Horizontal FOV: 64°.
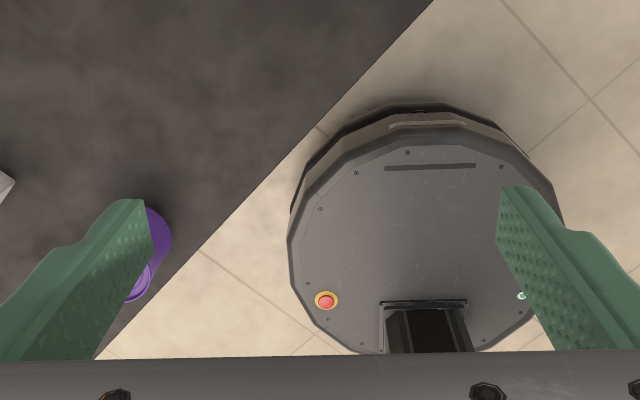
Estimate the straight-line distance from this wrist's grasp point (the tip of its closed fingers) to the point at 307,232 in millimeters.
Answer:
830

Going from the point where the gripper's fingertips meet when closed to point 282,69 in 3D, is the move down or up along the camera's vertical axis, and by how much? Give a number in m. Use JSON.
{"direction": "up", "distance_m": 0.106}

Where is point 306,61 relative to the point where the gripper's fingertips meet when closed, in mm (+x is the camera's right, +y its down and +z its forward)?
(-11, -111, 224)

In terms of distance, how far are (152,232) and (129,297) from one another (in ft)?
0.183

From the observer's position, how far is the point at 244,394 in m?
0.070

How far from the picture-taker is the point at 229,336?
4.695 feet

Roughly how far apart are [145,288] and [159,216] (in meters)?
0.067

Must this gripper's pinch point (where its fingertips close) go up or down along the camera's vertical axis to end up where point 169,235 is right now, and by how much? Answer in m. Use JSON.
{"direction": "down", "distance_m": 0.025}

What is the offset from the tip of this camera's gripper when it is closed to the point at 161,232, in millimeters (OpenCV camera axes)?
(-136, 21, 274)

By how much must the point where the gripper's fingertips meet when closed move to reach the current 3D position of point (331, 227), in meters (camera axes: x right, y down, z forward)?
(0.022, 0.047, 0.822)

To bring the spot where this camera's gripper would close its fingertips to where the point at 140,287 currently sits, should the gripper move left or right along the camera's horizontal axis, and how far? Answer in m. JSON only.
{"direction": "left", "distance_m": 0.146}

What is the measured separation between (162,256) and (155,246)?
0.063 feet

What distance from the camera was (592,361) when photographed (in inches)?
2.84

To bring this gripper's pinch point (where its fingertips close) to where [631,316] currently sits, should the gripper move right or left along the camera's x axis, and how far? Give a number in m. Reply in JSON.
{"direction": "right", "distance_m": 0.060}

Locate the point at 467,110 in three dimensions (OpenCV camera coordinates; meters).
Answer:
(0.327, -0.199, 1.135)

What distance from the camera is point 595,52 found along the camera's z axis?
107.5cm

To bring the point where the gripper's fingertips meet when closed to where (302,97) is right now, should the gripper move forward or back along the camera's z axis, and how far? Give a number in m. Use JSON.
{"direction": "forward", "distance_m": 0.236}

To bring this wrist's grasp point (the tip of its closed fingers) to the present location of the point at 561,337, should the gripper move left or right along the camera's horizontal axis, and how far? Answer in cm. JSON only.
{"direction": "right", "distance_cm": 5.5}

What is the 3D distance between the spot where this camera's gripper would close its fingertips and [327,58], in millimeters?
250

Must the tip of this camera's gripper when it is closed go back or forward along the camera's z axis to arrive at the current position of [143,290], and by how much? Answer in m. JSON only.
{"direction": "forward", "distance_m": 0.249}
